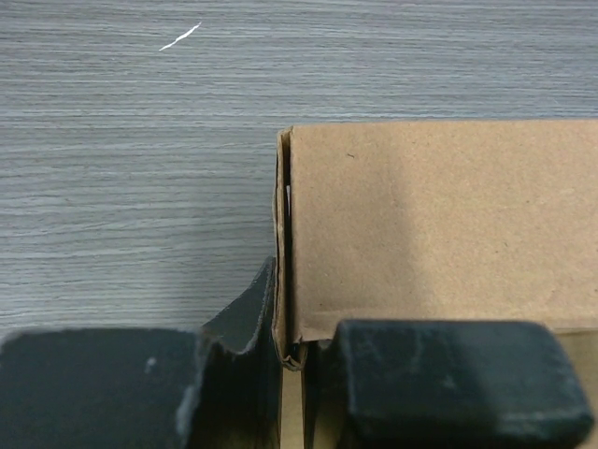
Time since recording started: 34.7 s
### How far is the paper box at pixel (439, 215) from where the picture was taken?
7.8 cm.

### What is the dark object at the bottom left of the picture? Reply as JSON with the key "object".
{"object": "gripper finger"}

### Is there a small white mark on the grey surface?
Yes, there is.

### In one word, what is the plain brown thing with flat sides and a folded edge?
Box

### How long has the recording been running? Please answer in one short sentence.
The recording has been running for 34.7 seconds.

